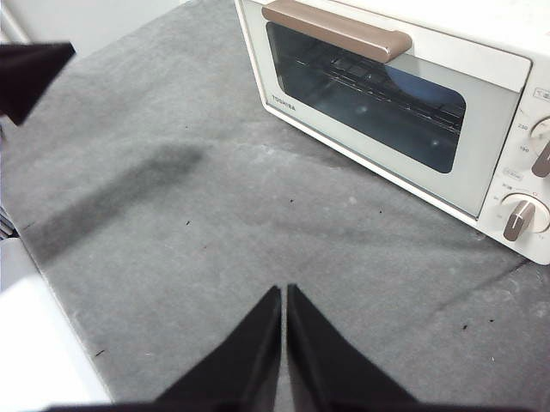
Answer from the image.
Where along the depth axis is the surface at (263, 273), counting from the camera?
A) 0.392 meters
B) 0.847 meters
A
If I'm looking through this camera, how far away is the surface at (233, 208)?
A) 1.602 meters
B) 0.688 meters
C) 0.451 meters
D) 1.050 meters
C
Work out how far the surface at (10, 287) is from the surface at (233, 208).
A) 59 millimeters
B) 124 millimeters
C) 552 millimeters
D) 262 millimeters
D
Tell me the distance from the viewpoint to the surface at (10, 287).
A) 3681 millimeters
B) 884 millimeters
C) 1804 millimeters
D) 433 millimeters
D
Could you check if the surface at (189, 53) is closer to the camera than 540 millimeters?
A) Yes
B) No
B
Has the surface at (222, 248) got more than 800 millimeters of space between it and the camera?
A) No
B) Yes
A
